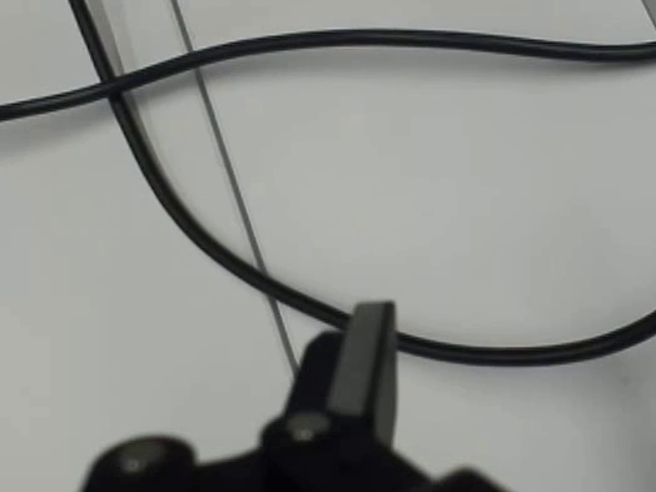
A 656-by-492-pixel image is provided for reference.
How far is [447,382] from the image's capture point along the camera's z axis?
336mm

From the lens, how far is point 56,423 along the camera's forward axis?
1.272 feet

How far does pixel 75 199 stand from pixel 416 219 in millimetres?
149

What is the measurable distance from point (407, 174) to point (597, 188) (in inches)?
2.92

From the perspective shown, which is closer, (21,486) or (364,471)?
(364,471)

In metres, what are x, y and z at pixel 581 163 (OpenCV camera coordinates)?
(0.095, -0.031, 0.334)

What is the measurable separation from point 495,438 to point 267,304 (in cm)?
10.3

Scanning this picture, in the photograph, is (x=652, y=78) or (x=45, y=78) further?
(x=45, y=78)

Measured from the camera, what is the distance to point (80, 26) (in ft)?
1.358

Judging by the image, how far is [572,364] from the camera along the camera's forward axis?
0.321 m

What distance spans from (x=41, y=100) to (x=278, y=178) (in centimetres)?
11.1

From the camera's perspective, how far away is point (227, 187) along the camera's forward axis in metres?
0.384

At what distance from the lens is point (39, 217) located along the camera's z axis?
411 millimetres

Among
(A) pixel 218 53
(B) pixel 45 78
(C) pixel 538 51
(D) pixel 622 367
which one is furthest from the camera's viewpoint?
(B) pixel 45 78

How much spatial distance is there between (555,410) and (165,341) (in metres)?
0.156

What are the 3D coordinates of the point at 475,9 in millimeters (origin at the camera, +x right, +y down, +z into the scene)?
(59, -95, 361)

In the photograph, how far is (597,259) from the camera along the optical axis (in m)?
0.324

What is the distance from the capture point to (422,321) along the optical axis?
343 mm

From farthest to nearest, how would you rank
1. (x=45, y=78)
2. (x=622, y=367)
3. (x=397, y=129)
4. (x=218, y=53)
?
(x=45, y=78)
(x=218, y=53)
(x=397, y=129)
(x=622, y=367)

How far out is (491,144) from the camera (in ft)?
1.140

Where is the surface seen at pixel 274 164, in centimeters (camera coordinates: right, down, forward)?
(-2.0, -3.3, 37.8)

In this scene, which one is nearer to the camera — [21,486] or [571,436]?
[571,436]

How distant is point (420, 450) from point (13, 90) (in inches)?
9.50
